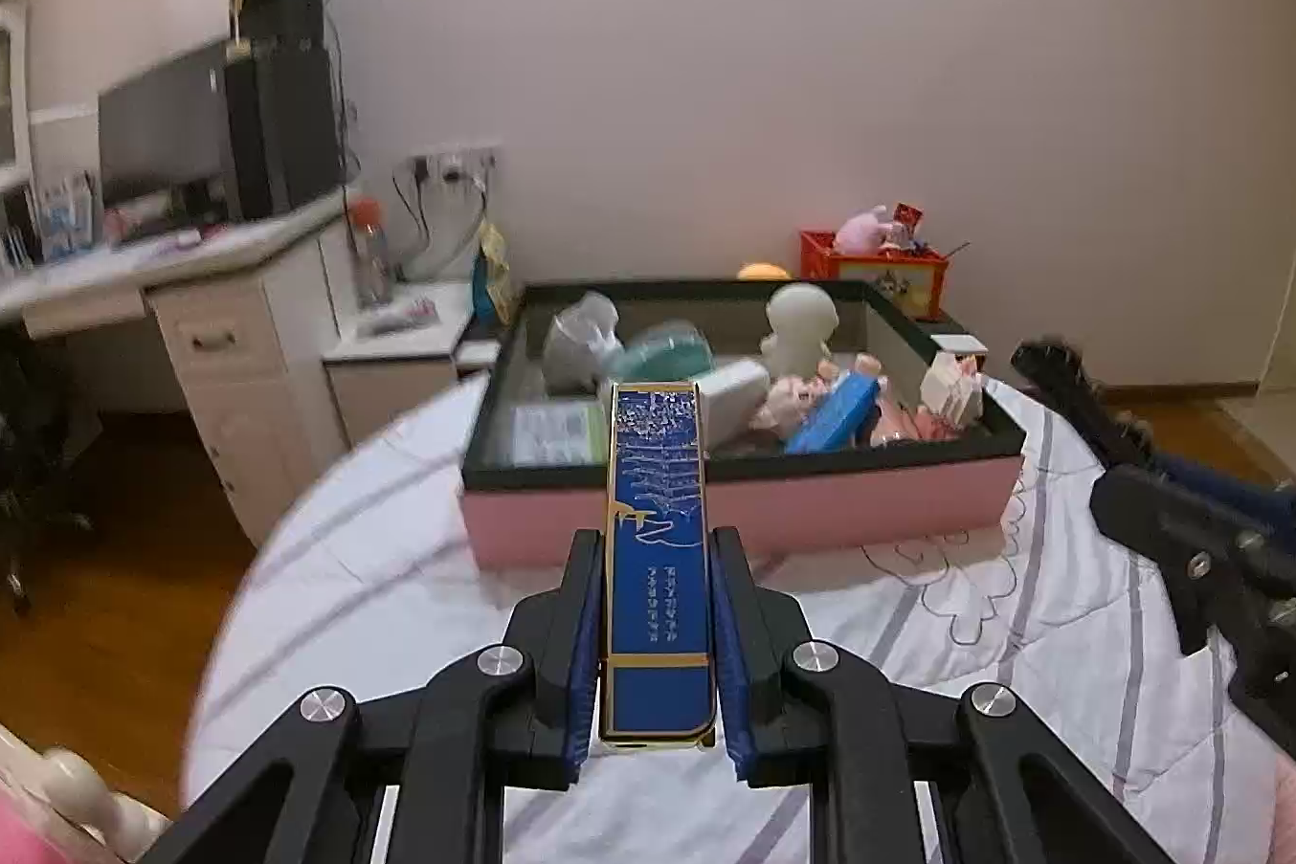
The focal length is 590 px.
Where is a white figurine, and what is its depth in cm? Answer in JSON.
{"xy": [804, 315], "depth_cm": 38.3}
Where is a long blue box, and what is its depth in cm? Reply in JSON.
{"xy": [655, 695], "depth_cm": 9.1}
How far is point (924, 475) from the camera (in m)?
0.256
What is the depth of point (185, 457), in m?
1.444
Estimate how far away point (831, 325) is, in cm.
38.8
